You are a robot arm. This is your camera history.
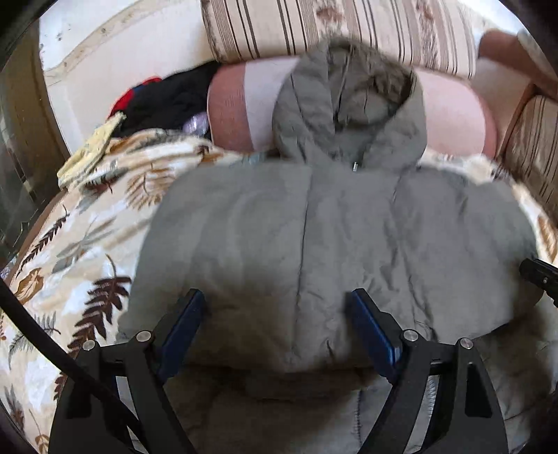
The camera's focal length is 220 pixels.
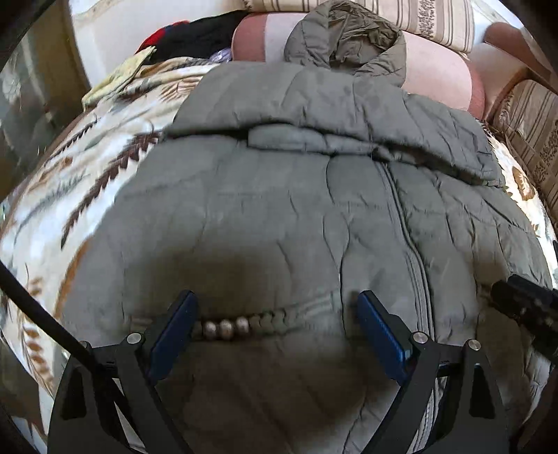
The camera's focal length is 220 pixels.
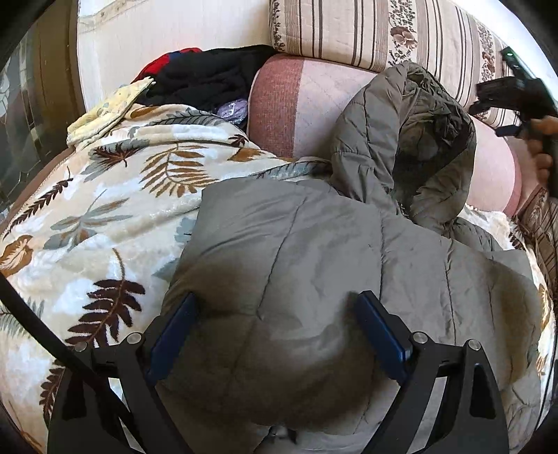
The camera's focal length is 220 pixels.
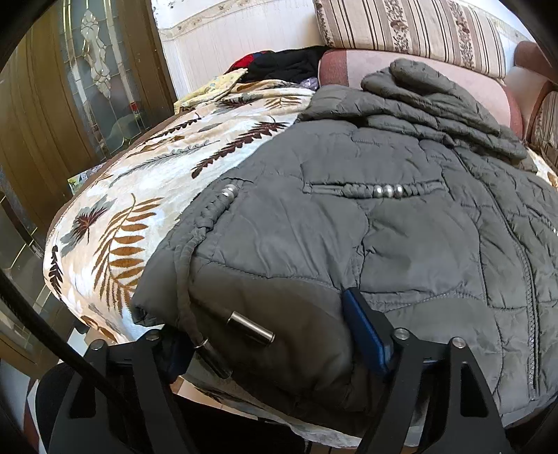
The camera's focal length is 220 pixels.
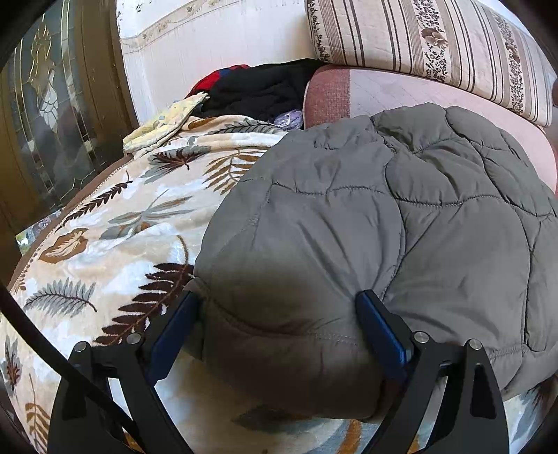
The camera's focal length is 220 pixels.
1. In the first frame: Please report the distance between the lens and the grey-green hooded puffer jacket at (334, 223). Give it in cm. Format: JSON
{"result_cm": 14.2}
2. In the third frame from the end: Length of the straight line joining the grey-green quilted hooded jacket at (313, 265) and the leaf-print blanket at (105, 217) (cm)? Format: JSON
{"result_cm": 28.2}
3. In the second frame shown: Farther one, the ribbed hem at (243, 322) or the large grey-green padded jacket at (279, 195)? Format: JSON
{"result": "large grey-green padded jacket"}
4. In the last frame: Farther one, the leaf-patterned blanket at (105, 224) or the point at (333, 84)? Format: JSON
{"result": "point at (333, 84)"}
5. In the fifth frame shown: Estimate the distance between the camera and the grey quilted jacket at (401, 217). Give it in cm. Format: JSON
{"result_cm": 12.2}
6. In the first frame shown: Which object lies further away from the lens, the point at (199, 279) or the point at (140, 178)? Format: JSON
{"result": "point at (140, 178)"}
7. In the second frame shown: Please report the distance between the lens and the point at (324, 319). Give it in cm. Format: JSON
{"result_cm": 10.8}
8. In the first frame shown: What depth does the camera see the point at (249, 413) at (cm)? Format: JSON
{"result_cm": 9.5}
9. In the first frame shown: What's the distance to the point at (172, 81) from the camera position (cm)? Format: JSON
{"result_cm": 45.5}
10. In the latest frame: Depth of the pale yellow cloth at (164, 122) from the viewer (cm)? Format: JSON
{"result_cm": 51.9}
